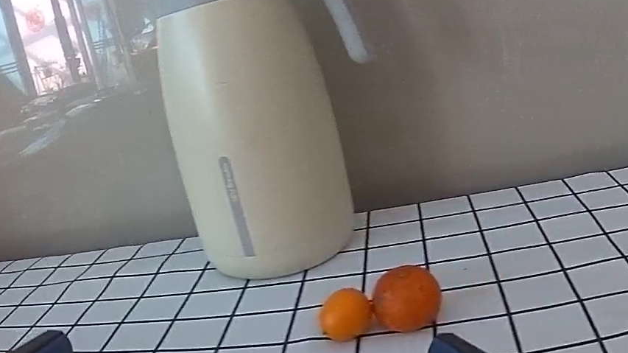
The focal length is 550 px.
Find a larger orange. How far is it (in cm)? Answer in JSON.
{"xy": [406, 300], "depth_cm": 30.7}
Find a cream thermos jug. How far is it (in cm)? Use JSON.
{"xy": [255, 134], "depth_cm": 39.5}
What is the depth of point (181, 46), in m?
0.39
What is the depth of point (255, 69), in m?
0.39
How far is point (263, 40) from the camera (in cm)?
38.4
